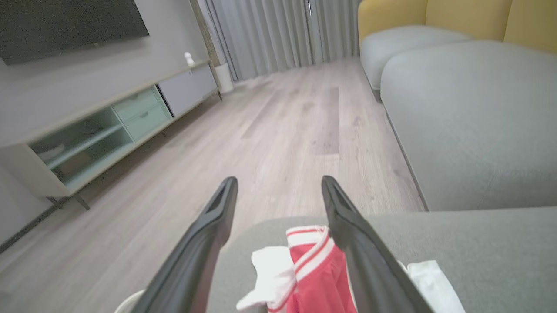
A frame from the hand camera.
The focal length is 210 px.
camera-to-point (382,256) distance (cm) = 6.2
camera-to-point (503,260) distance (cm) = 21.8
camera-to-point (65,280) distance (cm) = 85.5
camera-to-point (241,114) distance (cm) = 206.3
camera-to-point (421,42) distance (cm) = 121.7
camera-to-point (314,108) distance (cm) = 174.5
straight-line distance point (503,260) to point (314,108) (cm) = 163.4
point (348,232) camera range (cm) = 7.6
